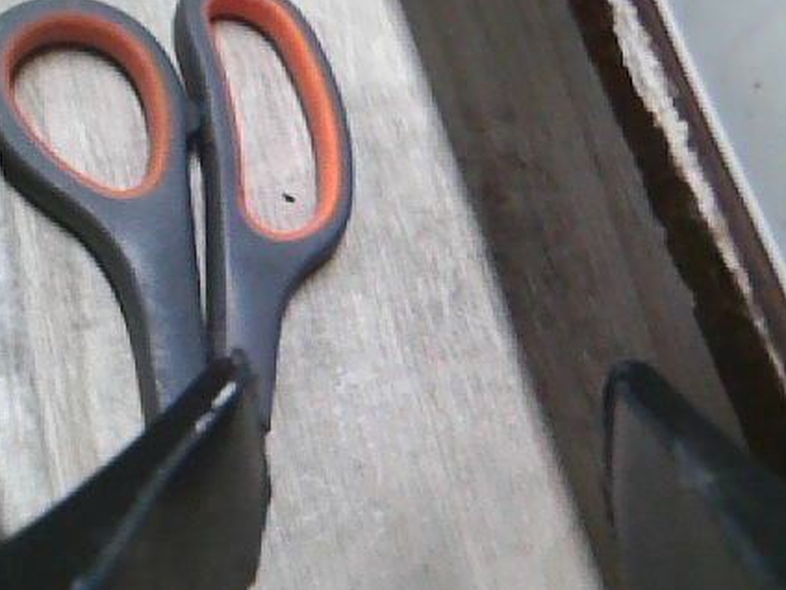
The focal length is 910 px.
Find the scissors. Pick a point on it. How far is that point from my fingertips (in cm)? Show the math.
Where the fingertips would meet: pixel (449, 428), depth ≈ 11.7 cm
Scissors: pixel (138, 229), depth ≈ 18.1 cm
Ahead = object depth - fingertip depth = 18.1 - 11.7 = 6.4 cm
Right of the fingertips ≈ -6.2 cm
Down from the fingertips ≈ -2.2 cm
Straight-line distance = √(ahead² + right² + down²) = √(6.4² + (-6.2)² + (-2.2)²) = 9.2 cm
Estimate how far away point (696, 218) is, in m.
0.155
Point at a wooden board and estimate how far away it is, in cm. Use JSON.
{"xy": [501, 266], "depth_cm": 23.1}
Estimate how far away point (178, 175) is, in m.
0.190
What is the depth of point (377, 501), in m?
0.189
